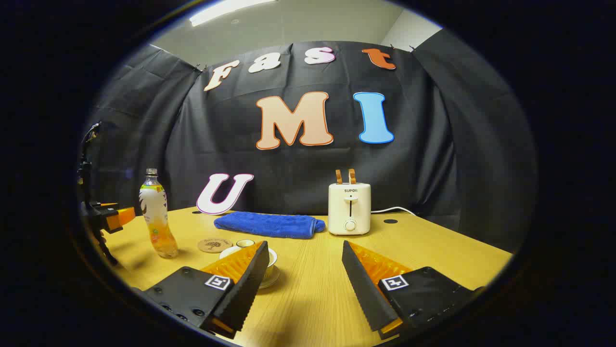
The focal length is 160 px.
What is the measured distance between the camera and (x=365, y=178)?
0.702 metres

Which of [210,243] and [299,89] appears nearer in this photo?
[210,243]

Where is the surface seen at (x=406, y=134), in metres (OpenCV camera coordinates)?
(0.498, -0.248, 0.640)

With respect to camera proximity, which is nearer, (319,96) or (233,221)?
(233,221)

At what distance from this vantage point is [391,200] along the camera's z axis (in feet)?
2.222

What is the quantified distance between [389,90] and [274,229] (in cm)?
96.0

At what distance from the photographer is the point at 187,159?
2.794 feet

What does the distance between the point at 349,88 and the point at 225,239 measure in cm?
95.4

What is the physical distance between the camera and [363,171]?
70.7 cm

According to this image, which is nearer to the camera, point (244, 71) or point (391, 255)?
point (391, 255)

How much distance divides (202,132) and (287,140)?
0.683 m

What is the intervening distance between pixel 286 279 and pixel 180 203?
107.1cm

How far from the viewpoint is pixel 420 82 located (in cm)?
55.9

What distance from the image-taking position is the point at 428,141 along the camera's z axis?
602mm

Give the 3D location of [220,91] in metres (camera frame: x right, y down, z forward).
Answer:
(-0.666, -0.734, 0.845)

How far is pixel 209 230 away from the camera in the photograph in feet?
1.461

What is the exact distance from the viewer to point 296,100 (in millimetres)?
740
